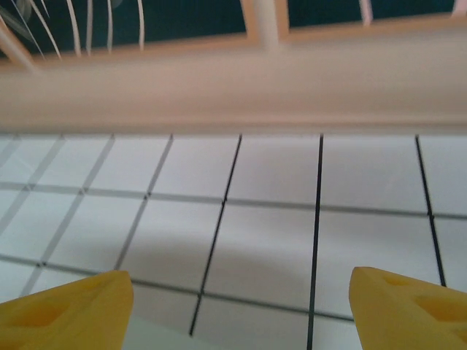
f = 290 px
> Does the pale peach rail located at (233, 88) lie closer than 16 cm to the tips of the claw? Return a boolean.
False
